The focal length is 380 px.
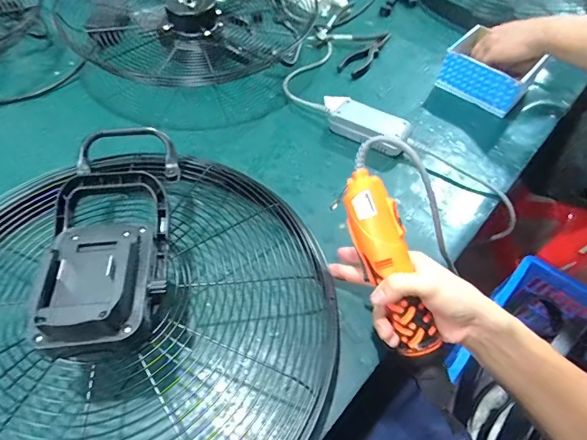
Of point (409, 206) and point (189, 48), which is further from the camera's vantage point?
point (189, 48)

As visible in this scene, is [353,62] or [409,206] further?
[353,62]

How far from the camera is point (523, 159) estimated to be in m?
0.571

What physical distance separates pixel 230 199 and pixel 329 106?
0.857 feet

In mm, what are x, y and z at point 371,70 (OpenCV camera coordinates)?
(145, -277, 699)

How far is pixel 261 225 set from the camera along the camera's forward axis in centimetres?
48.7

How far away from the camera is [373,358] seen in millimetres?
401

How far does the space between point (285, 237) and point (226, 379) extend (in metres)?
0.178

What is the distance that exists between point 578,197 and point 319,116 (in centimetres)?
60.9

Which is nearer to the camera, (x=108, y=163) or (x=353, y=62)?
(x=108, y=163)

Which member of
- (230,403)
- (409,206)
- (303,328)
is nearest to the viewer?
(230,403)

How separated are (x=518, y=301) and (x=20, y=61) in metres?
1.181

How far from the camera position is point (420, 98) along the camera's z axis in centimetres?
67.4

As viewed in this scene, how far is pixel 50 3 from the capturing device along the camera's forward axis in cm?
71.4

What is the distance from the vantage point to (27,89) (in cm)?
64.5

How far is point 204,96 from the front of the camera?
0.651 metres

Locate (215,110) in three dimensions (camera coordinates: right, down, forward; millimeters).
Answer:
(-132, -184, 634)

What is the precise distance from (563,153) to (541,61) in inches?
13.58

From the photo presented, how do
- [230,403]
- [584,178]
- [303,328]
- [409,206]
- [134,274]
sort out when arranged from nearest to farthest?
[134,274] → [230,403] → [303,328] → [409,206] → [584,178]

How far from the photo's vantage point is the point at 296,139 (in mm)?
598

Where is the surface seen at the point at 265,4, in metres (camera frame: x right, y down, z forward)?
(-0.063, -0.477, 0.832)

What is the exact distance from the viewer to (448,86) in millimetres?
663
